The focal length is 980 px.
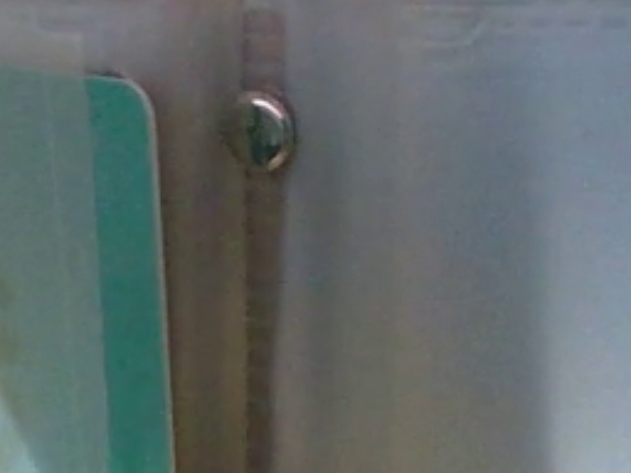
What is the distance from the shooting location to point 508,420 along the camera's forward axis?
7.7 centimetres

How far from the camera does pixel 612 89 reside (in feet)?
0.226

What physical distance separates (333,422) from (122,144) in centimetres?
3.0

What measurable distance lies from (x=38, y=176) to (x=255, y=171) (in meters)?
0.022

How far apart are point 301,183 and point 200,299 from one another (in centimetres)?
1.4

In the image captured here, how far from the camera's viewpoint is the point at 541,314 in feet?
0.244

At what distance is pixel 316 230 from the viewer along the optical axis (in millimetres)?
83

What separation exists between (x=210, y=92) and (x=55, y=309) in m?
0.027

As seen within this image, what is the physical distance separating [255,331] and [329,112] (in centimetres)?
2.2

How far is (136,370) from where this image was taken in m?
0.089

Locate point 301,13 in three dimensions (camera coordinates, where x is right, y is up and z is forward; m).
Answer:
(-0.001, 0.018, 0.080)

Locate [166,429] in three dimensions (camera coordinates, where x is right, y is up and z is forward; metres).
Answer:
(-0.014, -0.018, 0.088)

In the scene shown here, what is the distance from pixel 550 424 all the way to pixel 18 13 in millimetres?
57

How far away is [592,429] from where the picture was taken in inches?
2.94

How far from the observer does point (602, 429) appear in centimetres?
7.4

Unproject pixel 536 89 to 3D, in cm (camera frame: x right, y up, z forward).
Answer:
(1.5, 1.0, 7.1)

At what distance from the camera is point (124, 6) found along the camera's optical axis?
83mm

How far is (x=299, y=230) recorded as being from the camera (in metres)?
0.083
